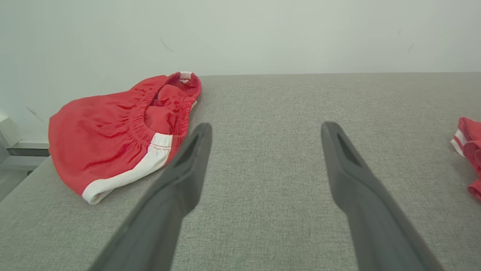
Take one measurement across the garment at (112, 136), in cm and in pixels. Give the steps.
Physical size ≈ 21.7 cm
Edge pixels: (55, 168), (201, 87)
Size in pixels = √((201 - 55)² + (168 - 87)²) = 167 px
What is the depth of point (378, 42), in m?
0.619
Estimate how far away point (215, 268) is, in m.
0.199
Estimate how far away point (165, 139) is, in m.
0.290
